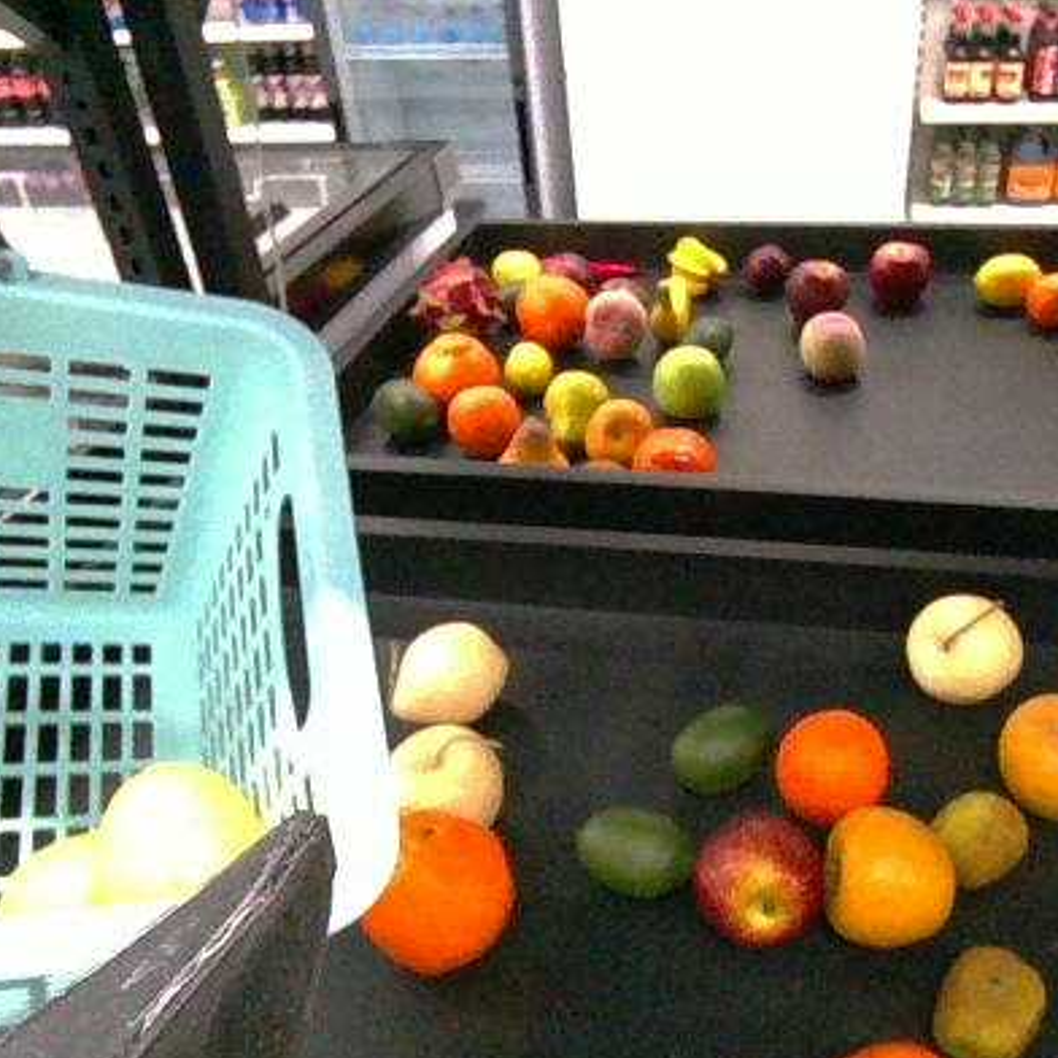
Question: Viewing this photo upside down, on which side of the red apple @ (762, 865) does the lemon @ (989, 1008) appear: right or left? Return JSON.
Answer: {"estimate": "left"}

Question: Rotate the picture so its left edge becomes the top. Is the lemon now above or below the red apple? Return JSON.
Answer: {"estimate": "below"}

